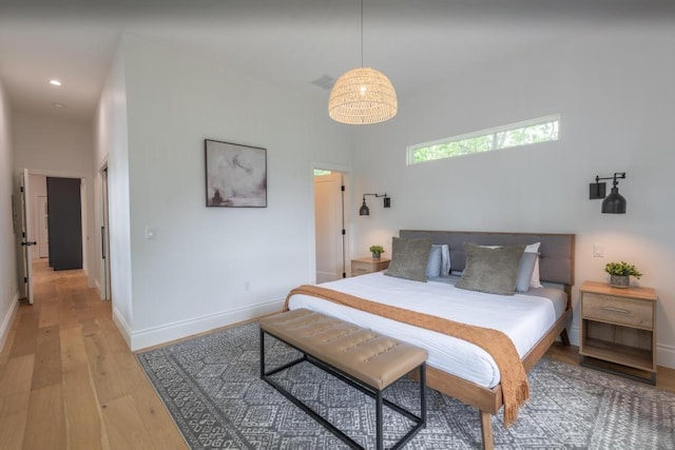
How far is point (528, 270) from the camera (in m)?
2.878
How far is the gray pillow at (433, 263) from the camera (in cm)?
357.0
